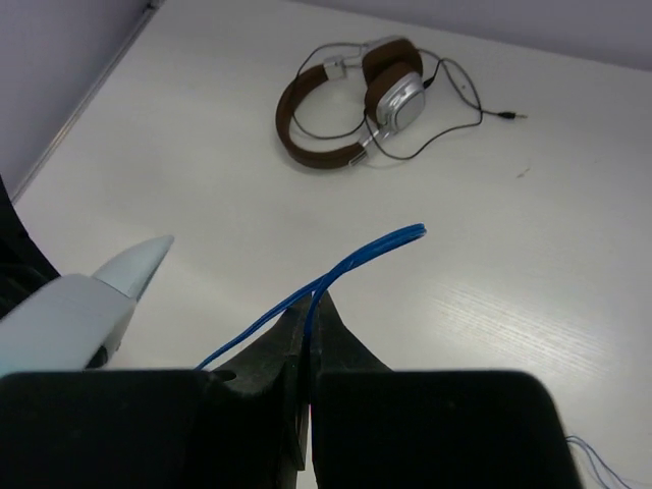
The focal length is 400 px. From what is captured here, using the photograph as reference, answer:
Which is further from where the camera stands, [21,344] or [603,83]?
[603,83]

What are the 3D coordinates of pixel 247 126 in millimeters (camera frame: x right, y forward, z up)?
(-113, 561, 168)

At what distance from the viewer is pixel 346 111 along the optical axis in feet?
1.771

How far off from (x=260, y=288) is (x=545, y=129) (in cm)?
39.3

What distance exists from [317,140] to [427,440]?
526 mm

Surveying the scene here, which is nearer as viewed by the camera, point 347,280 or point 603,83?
point 347,280

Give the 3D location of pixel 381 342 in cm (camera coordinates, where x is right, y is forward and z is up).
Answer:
(5.7, 43.0, -10.2)

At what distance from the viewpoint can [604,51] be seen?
49.8 cm

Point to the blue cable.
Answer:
[351, 265]

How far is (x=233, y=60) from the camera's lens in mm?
609

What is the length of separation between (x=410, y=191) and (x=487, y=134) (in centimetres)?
12.1

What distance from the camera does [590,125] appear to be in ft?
1.558

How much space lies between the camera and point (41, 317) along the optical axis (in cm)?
13.3

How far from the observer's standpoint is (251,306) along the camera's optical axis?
469 mm

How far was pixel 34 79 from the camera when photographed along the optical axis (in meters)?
0.619

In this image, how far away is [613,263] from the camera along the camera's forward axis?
41.7 cm

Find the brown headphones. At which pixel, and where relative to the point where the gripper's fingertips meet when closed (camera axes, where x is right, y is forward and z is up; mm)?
(346, 102), offset (31, 396, 216)

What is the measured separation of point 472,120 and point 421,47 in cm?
14.2

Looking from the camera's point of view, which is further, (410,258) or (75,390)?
(410,258)
